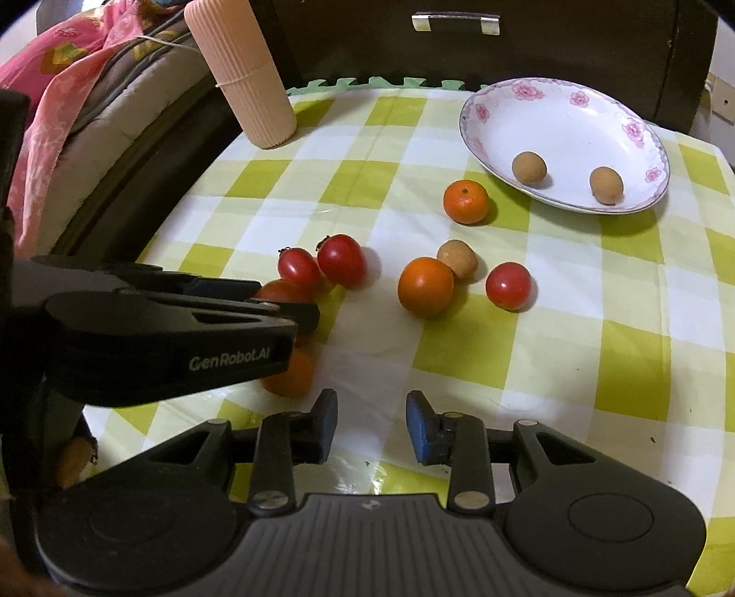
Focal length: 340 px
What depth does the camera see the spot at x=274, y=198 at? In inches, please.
11.5 inches.
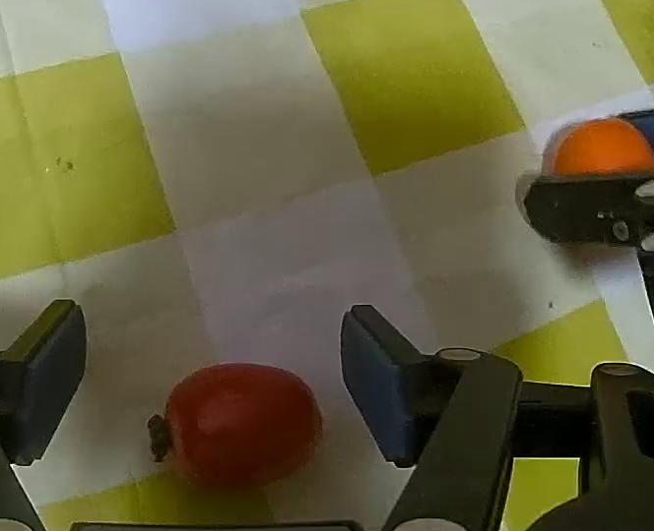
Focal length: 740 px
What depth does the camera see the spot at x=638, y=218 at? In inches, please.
6.6 inches.
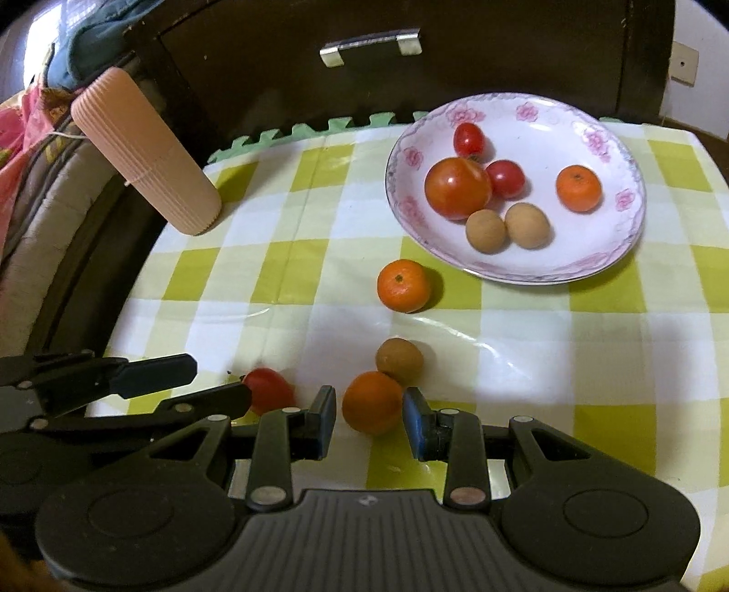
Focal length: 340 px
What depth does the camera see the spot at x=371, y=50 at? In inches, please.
9.0 inches.
